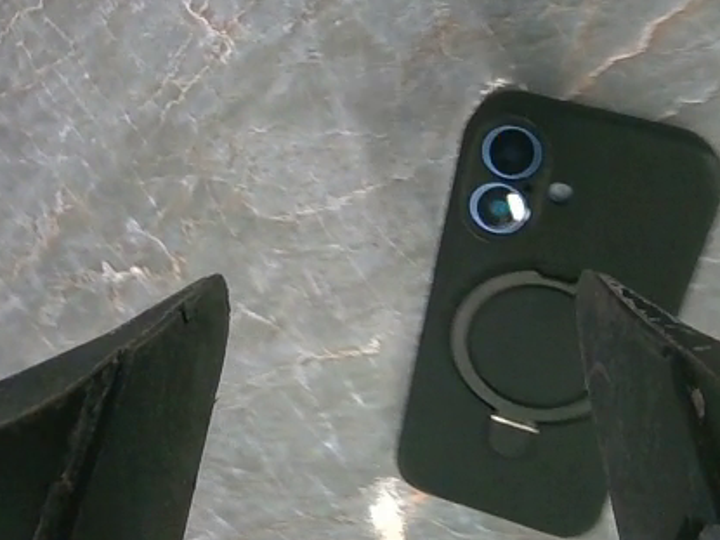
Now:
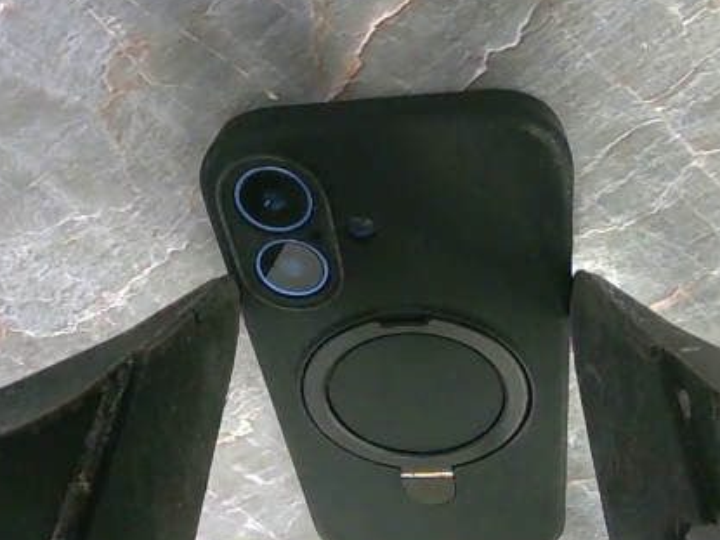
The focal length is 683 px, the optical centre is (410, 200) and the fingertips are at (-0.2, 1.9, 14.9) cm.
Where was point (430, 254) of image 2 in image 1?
[594, 228]
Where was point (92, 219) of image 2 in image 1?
[353, 136]
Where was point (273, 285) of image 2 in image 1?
[478, 218]
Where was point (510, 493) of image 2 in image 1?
[569, 466]
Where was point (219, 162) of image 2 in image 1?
[486, 115]
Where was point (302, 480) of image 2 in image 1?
[410, 401]
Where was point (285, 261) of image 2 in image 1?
[496, 201]
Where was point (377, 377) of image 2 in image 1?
[511, 319]
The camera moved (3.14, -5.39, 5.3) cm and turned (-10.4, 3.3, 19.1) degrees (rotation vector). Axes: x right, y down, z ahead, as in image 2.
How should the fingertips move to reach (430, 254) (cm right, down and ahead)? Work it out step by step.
In image 1: (594, 228)
Lens distortion: small
With the camera's turn undone = (594, 228) rotated by (10.4, -3.3, -19.1) degrees = (534, 50)
Parallax in y = 50 - 254 = -204 px
Pixels from centre = 50 - 200 = -150 px
Depth = (focal length * move down - pixels from centre * move ahead) / parallax = (683 * (-5.39) - (-150) * 5.3) / (-204) = (-3681.37 - (-795)) / (-204) = -2886.37 / (-204) = 14.1 cm
Right of the camera = (x - centre x) * depth / focal length = (430 - 410) * 14.1 / 683 = 0.4 cm
Down from the camera = (y - centre y) * depth / focal length = (254 - 200) * 14.1 / 683 = 1.1 cm
Offset = (right, down, depth) - fingertips = (0.4, 1.1, 14.1) - (-0.2, 1.9, 14.9) = (0.6, -0.8, -0.8) cm
Would the fingertips close on that exact spot? maybe
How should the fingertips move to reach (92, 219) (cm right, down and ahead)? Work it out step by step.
In image 1: (353, 136)
Lens distortion: small
With the camera's turn undone = (353, 136) rotated by (10.4, -3.3, -19.1) degrees = (272, 39)
Parallax in x = 272 - 92 = 180 px
Pixels from centre = 272 - 410 = -138 px
Depth = (focal length * move right - pixels from centre * move ahead) / parallax = (683 * 3.14 - (-138) * 5.3) / 180 = (2144.62 - (-731.4)) / 180 = 2876.02 / 180 = 16.0 cm
Right of the camera = (x - centre x) * depth / focal length = (92 - 410) * 16.0 / 683 = -7.4 cm
Down from the camera = (y - centre y) * depth / focal length = (219 - 200) * 16.0 / 683 = 0.4 cm
Offset = (right, down, depth) - fingertips = (-7.4, 0.4, 16.0) - (-0.2, 1.9, 14.9) = (-7.2, -1.5, 1.1) cm
Would the fingertips close on that exact spot? no
